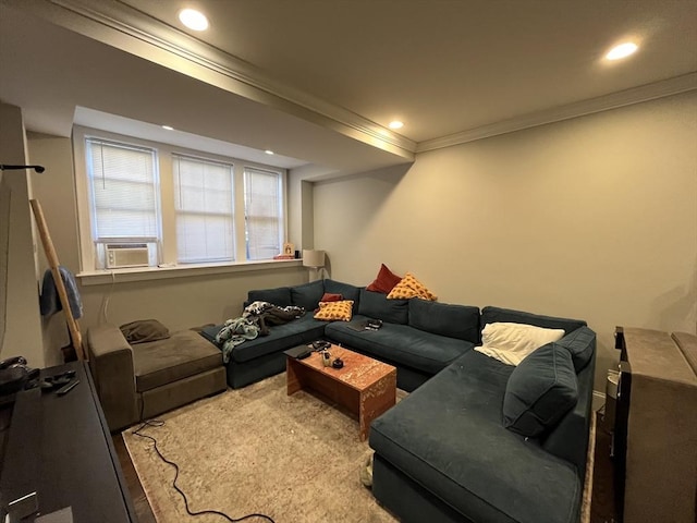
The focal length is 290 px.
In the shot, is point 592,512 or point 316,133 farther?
point 316,133

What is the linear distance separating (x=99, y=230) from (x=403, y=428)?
3819 mm

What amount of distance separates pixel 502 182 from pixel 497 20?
1731mm

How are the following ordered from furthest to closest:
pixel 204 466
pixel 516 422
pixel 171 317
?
1. pixel 171 317
2. pixel 204 466
3. pixel 516 422

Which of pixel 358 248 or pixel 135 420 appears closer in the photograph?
pixel 135 420

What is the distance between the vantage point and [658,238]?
7.28 ft

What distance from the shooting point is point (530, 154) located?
2.77m

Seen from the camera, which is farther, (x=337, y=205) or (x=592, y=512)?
(x=337, y=205)

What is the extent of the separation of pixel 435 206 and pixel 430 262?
69 centimetres

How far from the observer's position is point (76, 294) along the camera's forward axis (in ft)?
7.97

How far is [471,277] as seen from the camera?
329 centimetres

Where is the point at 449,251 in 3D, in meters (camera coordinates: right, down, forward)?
(1.21, -0.12, 3.44)

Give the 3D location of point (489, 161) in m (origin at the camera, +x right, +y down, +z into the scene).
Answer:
(1.50, -1.06, 3.04)

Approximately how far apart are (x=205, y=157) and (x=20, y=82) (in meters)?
2.32

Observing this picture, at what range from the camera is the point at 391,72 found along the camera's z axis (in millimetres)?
2008

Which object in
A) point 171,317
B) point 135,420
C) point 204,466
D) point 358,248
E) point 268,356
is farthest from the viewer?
point 358,248

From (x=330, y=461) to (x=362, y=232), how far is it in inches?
120

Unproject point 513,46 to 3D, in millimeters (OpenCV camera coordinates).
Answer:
(994, -1295, 1723)

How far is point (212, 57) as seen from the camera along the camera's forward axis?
1791 mm

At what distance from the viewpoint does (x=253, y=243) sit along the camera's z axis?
4.76 metres

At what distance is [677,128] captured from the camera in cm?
211

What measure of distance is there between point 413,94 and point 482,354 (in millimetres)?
2282

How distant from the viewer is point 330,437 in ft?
7.06
